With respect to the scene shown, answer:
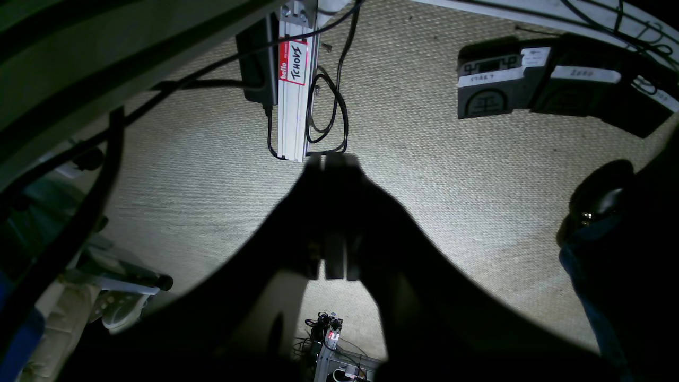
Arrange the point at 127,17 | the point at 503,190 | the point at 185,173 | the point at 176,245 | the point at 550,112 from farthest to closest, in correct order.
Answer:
1. the point at 176,245
2. the point at 185,173
3. the point at 503,190
4. the point at 550,112
5. the point at 127,17

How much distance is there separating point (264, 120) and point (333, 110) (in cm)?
18.0

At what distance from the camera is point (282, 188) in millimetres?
840

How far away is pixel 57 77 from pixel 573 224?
856mm

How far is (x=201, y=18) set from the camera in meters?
0.183

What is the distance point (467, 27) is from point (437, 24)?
4.9 centimetres

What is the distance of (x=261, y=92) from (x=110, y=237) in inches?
42.97

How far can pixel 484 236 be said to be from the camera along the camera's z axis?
79.2cm

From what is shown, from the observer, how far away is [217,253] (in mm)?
1142

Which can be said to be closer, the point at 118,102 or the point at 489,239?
the point at 118,102

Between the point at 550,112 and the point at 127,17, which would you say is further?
the point at 550,112

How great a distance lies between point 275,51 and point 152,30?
40.9 centimetres

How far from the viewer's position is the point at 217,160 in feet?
2.672

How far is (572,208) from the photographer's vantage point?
64.9 centimetres

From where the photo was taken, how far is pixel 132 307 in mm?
1283

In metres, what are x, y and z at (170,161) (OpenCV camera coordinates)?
(-0.500, -0.087, 0.849)

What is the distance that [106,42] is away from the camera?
127 mm

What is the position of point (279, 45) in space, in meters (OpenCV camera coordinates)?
(-0.109, -0.258, 0.513)

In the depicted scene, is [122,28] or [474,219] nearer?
[122,28]

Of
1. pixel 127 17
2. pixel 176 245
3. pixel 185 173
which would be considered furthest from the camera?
pixel 176 245

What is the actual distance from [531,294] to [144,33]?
1.126m

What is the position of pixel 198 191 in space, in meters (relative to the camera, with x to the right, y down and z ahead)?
(-0.451, 0.001, 0.916)

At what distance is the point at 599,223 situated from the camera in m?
0.587
